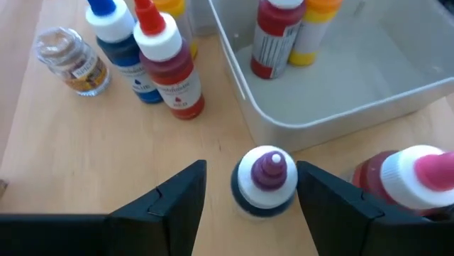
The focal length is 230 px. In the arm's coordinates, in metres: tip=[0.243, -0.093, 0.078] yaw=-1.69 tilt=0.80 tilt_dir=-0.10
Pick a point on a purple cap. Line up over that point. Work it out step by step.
Purple cap: at (268, 171)
Going straight down, the gripper lands at: (250, 170)
Gap right in the picture: about 0.006 m
Gap up in the picture: about -0.006 m
Picture right, in the arm's axes = (cos(yaw), sin(yaw)) = (cos(-1.69), sin(-1.69)) = (-0.119, -0.993)
Picture up, in the arm's axes = (-sin(yaw), cos(yaw)) = (0.993, -0.119)
Move = gap right * picture right + gap up * picture up = 0.006 * (-0.119, -0.993) + (-0.006) * (0.993, -0.119) = (-0.007, -0.005) m
New position = tip + move = (0.243, -0.093) + (-0.007, -0.005) = (0.236, -0.098) m
Distance to move = sqrt((-0.007)^2 + (-0.005)^2) = 0.009 m
Lined up before moving (within 0.02 m)? 0.009 < 0.02, so yes
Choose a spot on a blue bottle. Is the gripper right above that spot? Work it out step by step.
Blue bottle: at (109, 17)
Going straight down, the gripper lands at: (250, 170)
Gap right in the picture: about -0.086 m
Gap up in the picture: about 0.096 m
Picture right, in the arm's axes = (cos(yaw), sin(yaw)) = (cos(-1.69), sin(-1.69)) = (-0.119, -0.993)
Picture up, in the arm's axes = (-sin(yaw), cos(yaw)) = (0.993, -0.119)
Move = gap right * picture right + gap up * picture up = -0.086 * (-0.119, -0.993) + 0.096 * (0.993, -0.119) = (0.106, 0.074) m
New position = tip + move = (0.243, -0.093) + (0.106, 0.074) = (0.349, -0.019) m
Distance to move = sqrt(0.106^2 + 0.074^2) = 0.129 m
Lined up (within 0.02 m)? 0.129 >= 0.02, so no
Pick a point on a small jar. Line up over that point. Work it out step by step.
Small jar: at (72, 60)
Going straight down, the gripper lands at: (250, 170)
Gap right in the picture: about -0.147 m
Gap up in the picture: about 0.109 m
Picture right, in the arm's axes = (cos(yaw), sin(yaw)) = (cos(-1.69), sin(-1.69)) = (-0.119, -0.993)
Picture up, in the arm's axes = (-sin(yaw), cos(yaw)) = (0.993, -0.119)
Move = gap right * picture right + gap up * picture up = -0.147 * (-0.119, -0.993) + 0.109 * (0.993, -0.119) = (0.126, 0.133) m
New position = tip + move = (0.243, -0.093) + (0.126, 0.133) = (0.369, 0.040) m
Distance to move = sqrt(0.126^2 + 0.133^2) = 0.183 m
Lined up before moving (within 0.02 m)? 0.183 >= 0.02, so no
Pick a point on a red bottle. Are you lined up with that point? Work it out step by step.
Red bottle: at (279, 16)
Going straight down, the gripper lands at: (250, 170)
Gap right in the picture: about 0.027 m
Gap up in the picture: about 0.115 m
Picture right, in the arm's axes = (cos(yaw), sin(yaw)) = (cos(-1.69), sin(-1.69)) = (-0.119, -0.993)
Picture up, in the arm's axes = (-sin(yaw), cos(yaw)) = (0.993, -0.119)
Move = gap right * picture right + gap up * picture up = 0.027 * (-0.119, -0.993) + 0.115 * (0.993, -0.119) = (0.111, -0.040) m
New position = tip + move = (0.243, -0.093) + (0.111, -0.040) = (0.354, -0.133) m
Distance to move = sqrt(0.111^2 + (-0.040)^2) = 0.118 m
Lined up (within 0.02 m)? 0.118 >= 0.02, so no
